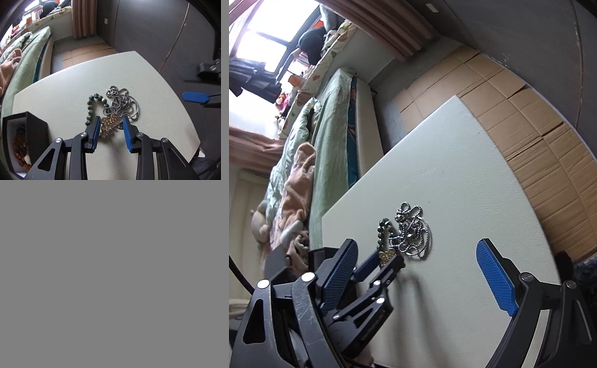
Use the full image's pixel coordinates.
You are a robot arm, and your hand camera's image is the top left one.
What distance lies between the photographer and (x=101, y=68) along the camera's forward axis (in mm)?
197

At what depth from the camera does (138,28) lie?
52.2 cm

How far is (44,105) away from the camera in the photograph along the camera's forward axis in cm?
13.8

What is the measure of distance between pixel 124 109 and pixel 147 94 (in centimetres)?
6.4

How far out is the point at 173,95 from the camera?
172mm

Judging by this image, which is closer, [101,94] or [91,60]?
[101,94]

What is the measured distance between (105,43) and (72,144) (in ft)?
4.452

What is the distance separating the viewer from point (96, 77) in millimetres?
183

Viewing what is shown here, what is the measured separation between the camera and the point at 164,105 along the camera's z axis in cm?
15.8

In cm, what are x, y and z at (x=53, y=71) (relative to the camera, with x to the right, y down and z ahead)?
(-65.1, -28.5, 77.8)

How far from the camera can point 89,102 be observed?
146 millimetres

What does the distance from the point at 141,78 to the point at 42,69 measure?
0.657m

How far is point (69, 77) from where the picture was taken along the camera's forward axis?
7.05 inches

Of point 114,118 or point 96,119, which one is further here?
point 114,118

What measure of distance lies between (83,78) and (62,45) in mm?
1457

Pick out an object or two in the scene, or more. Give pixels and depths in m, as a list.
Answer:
- white table (66, 88): 0.163 m

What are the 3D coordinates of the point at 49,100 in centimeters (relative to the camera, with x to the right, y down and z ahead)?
(-13.0, 0.9, 14.5)

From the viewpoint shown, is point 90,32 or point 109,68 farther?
point 90,32
